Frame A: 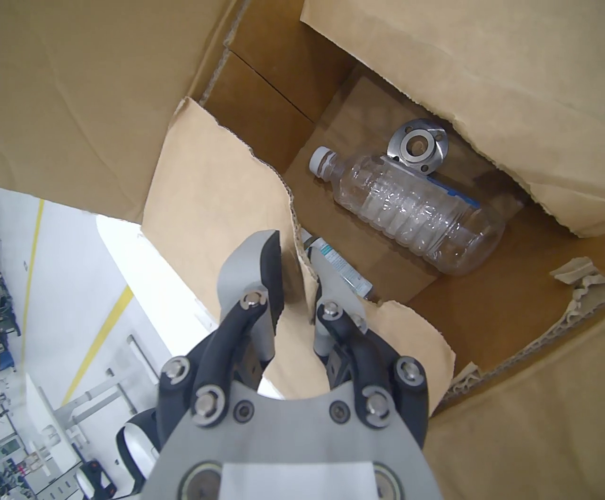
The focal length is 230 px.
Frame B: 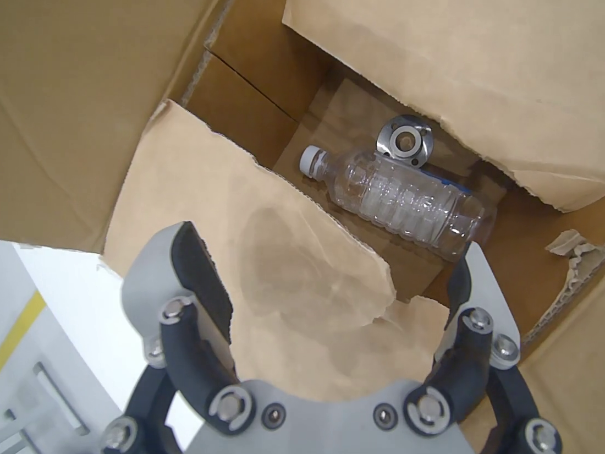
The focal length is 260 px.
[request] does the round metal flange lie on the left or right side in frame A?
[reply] right
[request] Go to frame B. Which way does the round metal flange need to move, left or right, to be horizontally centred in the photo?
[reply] left
